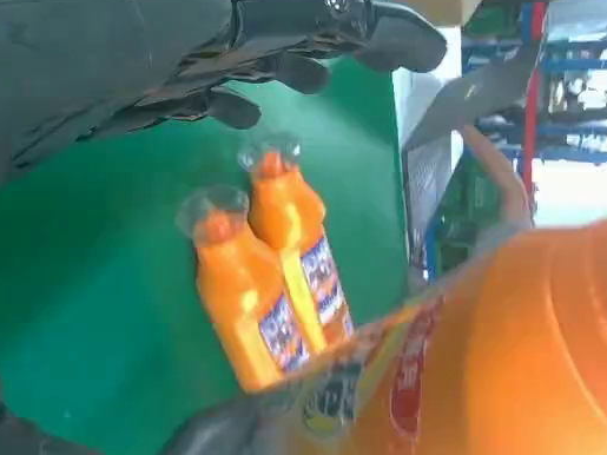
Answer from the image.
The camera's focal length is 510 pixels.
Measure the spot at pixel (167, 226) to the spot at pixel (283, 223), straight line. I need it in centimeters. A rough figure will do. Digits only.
13
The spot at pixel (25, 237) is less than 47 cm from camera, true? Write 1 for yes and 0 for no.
1
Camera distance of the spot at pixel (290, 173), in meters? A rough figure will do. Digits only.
0.51
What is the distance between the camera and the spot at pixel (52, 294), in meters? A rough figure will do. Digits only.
0.34
